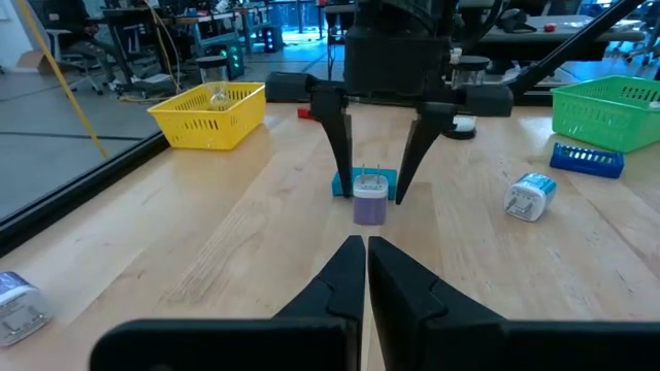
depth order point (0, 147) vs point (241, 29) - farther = point (241, 29)
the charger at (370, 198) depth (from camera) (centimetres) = 27
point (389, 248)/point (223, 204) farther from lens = point (223, 204)
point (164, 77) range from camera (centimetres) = 386
